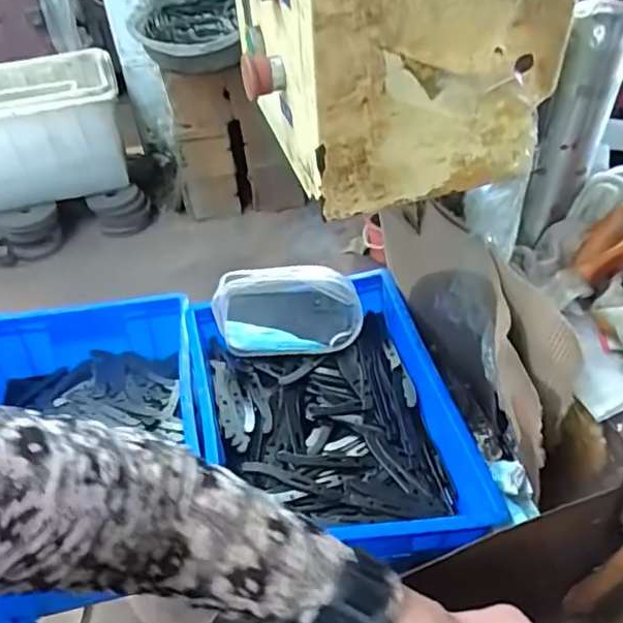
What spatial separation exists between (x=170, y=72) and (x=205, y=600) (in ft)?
6.232

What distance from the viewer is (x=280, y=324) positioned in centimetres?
84.6

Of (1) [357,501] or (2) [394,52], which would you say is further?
(1) [357,501]

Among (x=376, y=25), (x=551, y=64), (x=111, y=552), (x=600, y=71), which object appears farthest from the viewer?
(x=600, y=71)

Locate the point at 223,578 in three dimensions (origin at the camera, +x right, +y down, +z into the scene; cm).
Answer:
(-5.1, 15.5, 33.0)

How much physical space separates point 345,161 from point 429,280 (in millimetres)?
286

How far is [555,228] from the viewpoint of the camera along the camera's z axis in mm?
633

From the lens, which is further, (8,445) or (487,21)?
(487,21)

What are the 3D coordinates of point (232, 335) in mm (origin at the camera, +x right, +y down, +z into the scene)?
(-108, 34, 811)

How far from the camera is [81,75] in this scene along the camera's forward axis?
2.173m

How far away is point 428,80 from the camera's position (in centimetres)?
45.0

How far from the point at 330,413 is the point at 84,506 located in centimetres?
51.0

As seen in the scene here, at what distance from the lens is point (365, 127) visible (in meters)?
0.463

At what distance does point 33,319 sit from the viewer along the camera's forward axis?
0.840 meters

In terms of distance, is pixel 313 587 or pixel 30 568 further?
pixel 313 587

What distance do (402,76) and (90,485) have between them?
1.136 feet

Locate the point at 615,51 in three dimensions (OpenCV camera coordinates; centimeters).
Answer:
(26.3, -22.3, 53.5)

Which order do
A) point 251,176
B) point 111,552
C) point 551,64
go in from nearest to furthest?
point 111,552
point 551,64
point 251,176

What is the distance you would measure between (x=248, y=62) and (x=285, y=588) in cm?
42.3

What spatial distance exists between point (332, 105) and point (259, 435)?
43.2cm

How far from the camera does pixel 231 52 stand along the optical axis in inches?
74.07

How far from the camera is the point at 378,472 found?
713mm

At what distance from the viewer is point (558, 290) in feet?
1.872
